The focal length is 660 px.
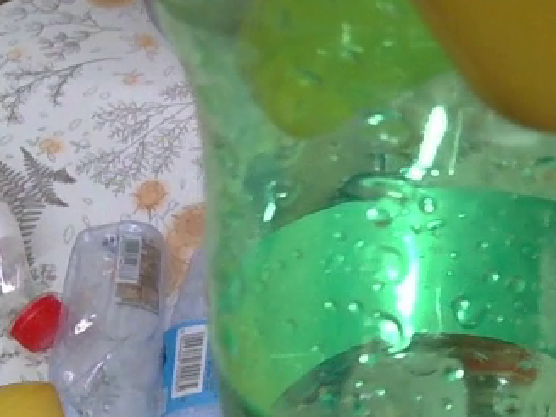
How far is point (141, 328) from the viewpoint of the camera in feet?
1.193

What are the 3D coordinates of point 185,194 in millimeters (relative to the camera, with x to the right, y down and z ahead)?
(-60, -10, 459)

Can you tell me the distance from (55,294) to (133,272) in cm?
7.8

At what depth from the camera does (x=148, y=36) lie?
0.543 m

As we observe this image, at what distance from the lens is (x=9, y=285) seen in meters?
0.416

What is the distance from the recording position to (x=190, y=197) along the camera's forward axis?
1.501 ft

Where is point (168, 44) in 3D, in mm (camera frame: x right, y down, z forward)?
(-85, -131, 537)

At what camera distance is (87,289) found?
0.370 metres

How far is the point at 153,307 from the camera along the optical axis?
36.9 cm

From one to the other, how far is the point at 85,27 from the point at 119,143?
4.87 inches

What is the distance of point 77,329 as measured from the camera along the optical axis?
0.362m

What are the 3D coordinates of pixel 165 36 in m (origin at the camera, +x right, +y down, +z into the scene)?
(-0.089, -0.139, 0.543)

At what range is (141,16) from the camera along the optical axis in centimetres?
55.5

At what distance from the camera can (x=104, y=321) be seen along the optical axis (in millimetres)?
360
